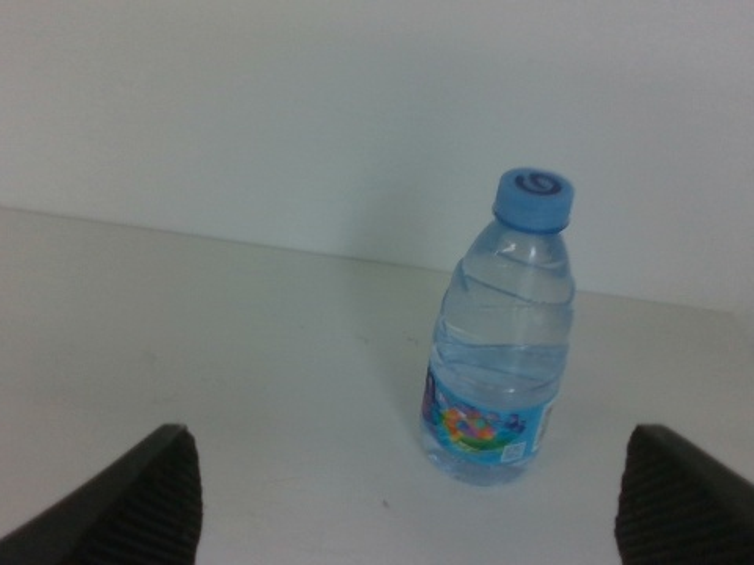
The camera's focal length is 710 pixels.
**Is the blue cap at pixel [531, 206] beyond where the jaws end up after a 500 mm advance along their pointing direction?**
no

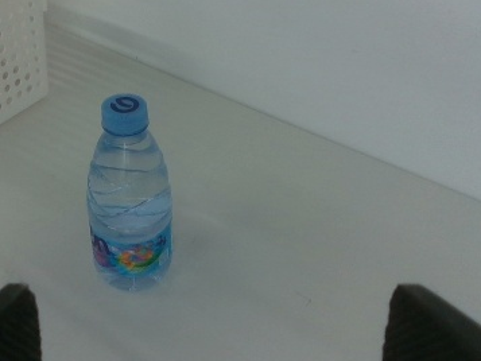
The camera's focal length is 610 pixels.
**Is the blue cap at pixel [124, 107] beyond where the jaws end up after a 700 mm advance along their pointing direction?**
no

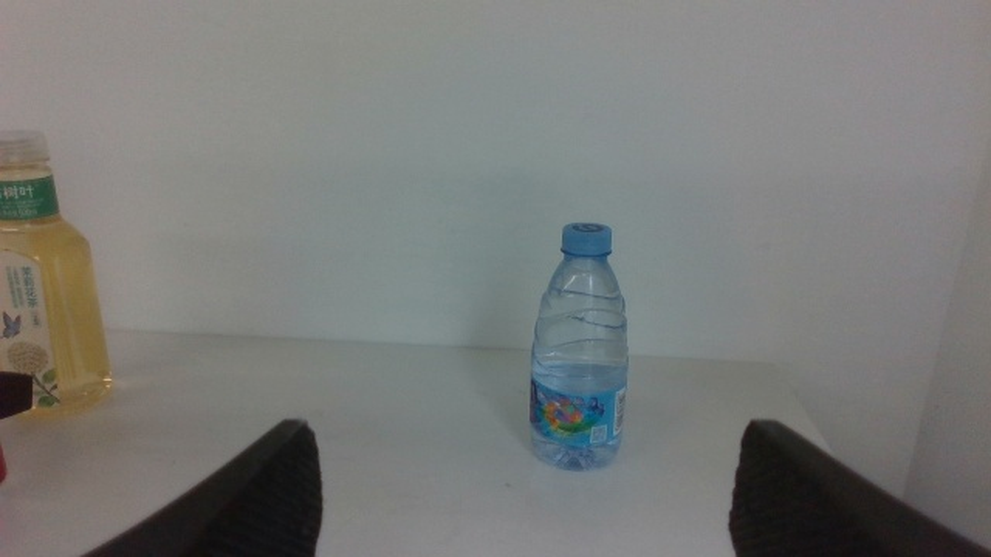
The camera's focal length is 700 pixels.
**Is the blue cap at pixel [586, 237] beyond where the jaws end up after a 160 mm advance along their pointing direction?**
yes

